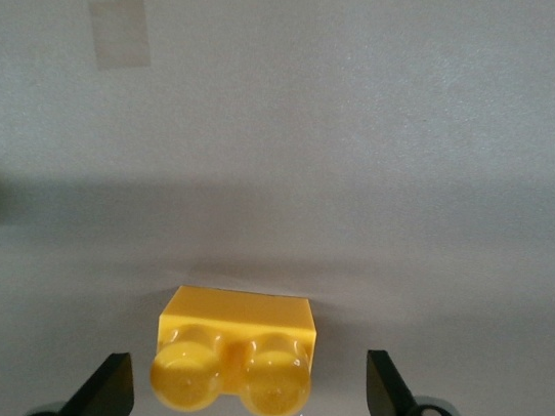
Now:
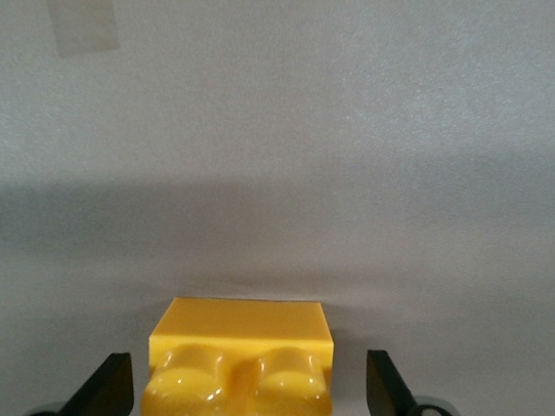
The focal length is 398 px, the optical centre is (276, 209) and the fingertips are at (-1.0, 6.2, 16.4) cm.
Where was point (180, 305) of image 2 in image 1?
[186, 292]
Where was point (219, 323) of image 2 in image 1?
[219, 309]
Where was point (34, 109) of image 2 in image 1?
[71, 112]
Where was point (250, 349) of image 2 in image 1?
[244, 332]
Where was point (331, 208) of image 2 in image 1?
[323, 217]
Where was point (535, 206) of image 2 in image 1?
[502, 228]
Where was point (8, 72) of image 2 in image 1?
[52, 79]
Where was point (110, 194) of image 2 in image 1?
[131, 190]
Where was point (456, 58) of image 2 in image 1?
[440, 95]
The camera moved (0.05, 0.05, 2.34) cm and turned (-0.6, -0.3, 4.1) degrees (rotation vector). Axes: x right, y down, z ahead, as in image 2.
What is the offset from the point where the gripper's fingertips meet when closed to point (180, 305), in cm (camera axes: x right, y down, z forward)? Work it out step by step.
Match in image 1: (186, 292)
Lens distortion: small
Corrected for the turn = (186, 292) rotated by (0.6, 0.3, -4.1) degrees = (194, 294)
Parallax in x = 194 - 180 = 14 px
Pixels from centre = 194 - 276 = -82 px
Depth = (focal length * move right - pixels from centre * move ahead) / parallax = (398 * 0.05 - (-82) * 2.34) / 14 = (19.9 - (-191.88)) / 14 = 211.78 / 14 = 15.1 cm
Right of the camera = (x - centre x) * depth / focal length = (180 - 276) * 15.1 / 398 = -3.6 cm
Down from the camera = (y - centre y) * depth / focal length = (305 - 209) * 15.1 / 398 = 3.6 cm
From the fingertips = (right, down, depth) - fingertips = (-3.6, 3.6, 15.1) - (-1.0, 6.2, 16.4) = (-2.6, -2.6, -1.3) cm
Between the fingers? no
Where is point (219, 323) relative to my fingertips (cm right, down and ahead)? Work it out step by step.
Match in image 1: (219, 309)
Lens distortion: small
Corrected for the turn = (219, 309) rotated by (0.6, 0.3, -4.1) degrees = (228, 308)
Parallax in y = 308 - 323 = -15 px
Pixels from centre = 308 - 209 = 99 px
Depth = (focal length * move down - pixels from centre * move ahead) / parallax = (398 * 0.05 - 99 * 2.34) / (-15) = (19.9 - 231.66) / (-15) = -211.76 / (-15) = 14.1 cm
Right of the camera = (x - centre x) * depth / focal length = (219 - 276) * 14.1 / 398 = -2.0 cm
Down from the camera = (y - centre y) * depth / focal length = (323 - 209) * 14.1 / 398 = 4.0 cm
From the fingertips = (right, down, depth) - fingertips = (-2.0, 4.0, 14.1) - (-1.0, 6.2, 16.4) = (-1.0, -2.2, -2.3) cm
Between the fingers? no
